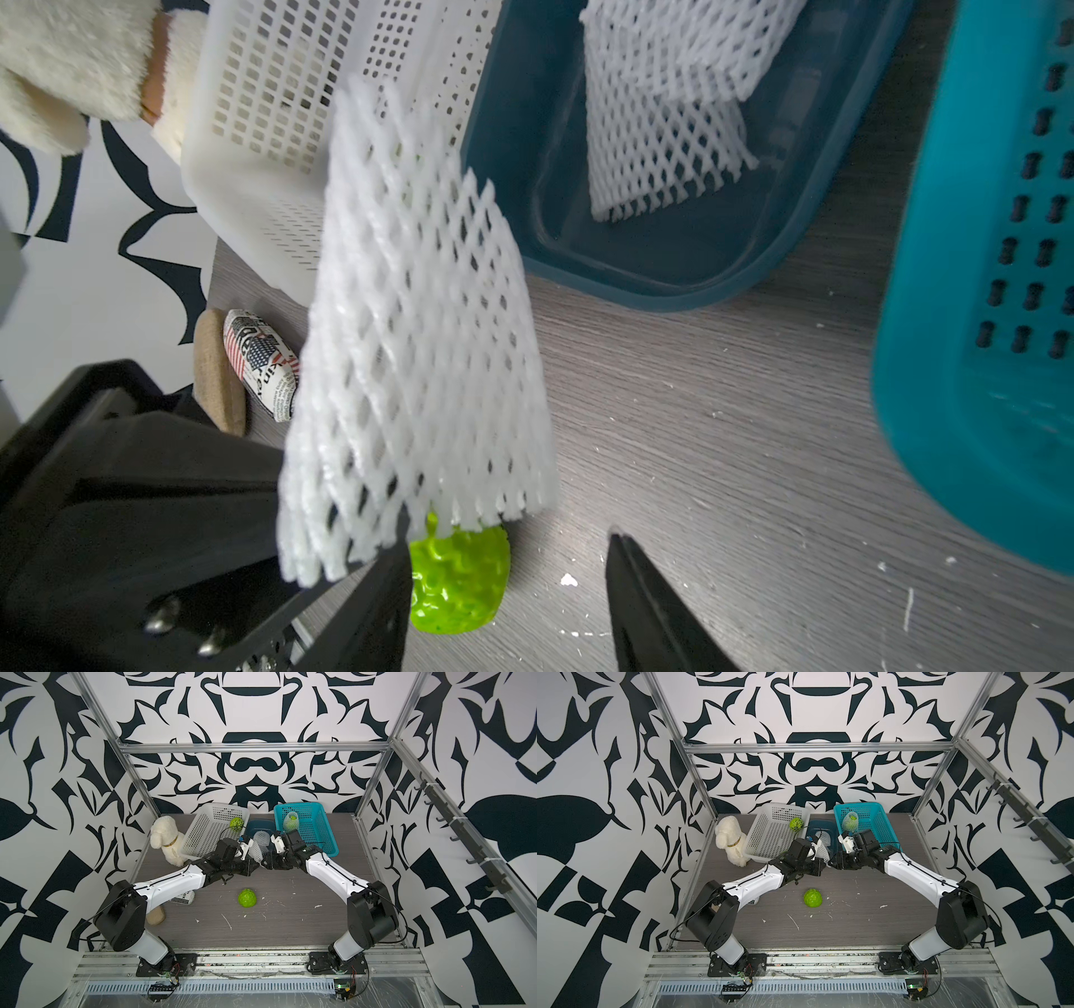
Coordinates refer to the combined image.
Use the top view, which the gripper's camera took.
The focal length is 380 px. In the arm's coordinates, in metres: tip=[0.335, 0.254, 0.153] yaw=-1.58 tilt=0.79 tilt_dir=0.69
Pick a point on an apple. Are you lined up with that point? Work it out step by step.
Apple: at (459, 581)
Spot straight below the gripper: (655, 461)
Offset right in the picture: about -0.089 m
Offset up in the picture: about -0.058 m
Picture right, in the arm's axes = (cos(yaw), sin(yaw)) = (cos(-1.58), sin(-1.58)) = (-0.009, -1.000)
Picture up, in the arm's axes = (-sin(yaw), cos(yaw)) = (1.000, -0.009)
Move = offset right * picture right + offset up * picture up = -0.089 * (-0.009, -1.000) + (-0.058) * (1.000, -0.009) = (-0.057, 0.090) m
Goal = tip + move = (0.335, 0.254) + (-0.057, 0.090) = (0.278, 0.344) m
Distance to move = sqrt((-0.057)^2 + 0.090^2) = 0.107 m
Lined up (within 0.02 m)? 0.107 >= 0.02, so no
